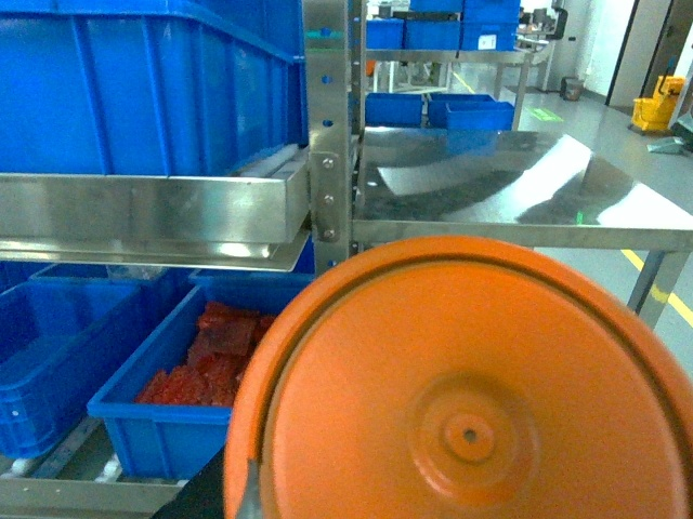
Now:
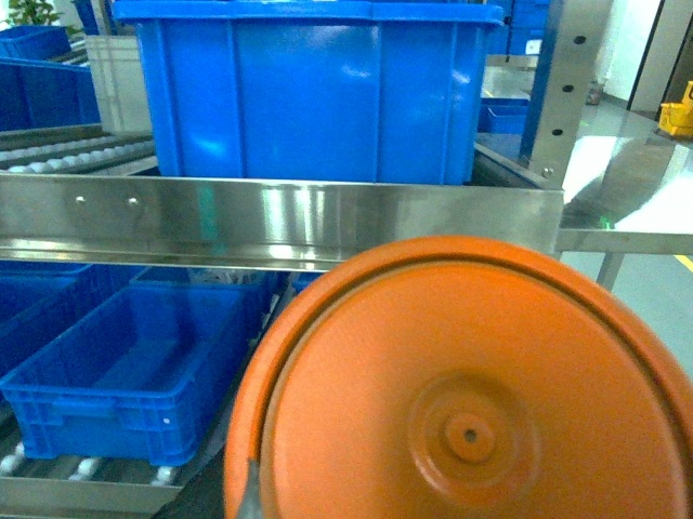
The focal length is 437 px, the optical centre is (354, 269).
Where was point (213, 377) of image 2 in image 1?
[86, 371]
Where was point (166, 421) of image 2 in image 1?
[14, 413]
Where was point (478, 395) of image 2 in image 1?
moved
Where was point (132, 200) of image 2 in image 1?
out of view
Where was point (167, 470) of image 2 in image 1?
[21, 463]
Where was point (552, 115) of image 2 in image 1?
[318, 106]
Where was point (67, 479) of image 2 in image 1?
out of view
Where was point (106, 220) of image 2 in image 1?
out of view
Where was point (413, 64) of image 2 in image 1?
[115, 57]
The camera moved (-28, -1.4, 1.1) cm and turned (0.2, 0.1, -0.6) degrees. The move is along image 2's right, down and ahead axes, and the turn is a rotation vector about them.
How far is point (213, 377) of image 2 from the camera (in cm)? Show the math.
Match in image 1: (86, 371)
Lens distortion: small
Corrected for the turn = (86, 371) rotated by (-0.2, -0.1, 0.6) degrees = (84, 370)
Parallax in x = 84 - 213 = -129 px
Pixels from centre = 84 - 354 = -270 px
Depth = (focal length * move right - pixels from centre * move ahead) / parallax = (437 * (-28) - (-270) * 1.1) / (-129) = (-12236 - (-297)) / (-129) = -11939 / (-129) = 92.6 cm
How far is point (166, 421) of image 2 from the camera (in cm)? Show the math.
Match in image 1: (14, 413)
Lens distortion: small
Corrected for the turn = (14, 413) rotated by (-0.2, -0.1, 0.6) degrees = (11, 411)
Parallax in x = 11 - 166 = -155 px
Pixels from centre = 11 - 354 = -343 px
Depth = (focal length * move right - pixels from centre * move ahead) / parallax = (437 * (-28) - (-343) * 1.1) / (-155) = (-12236 - (-377.3)) / (-155) = -11858.7 / (-155) = 76.5 cm
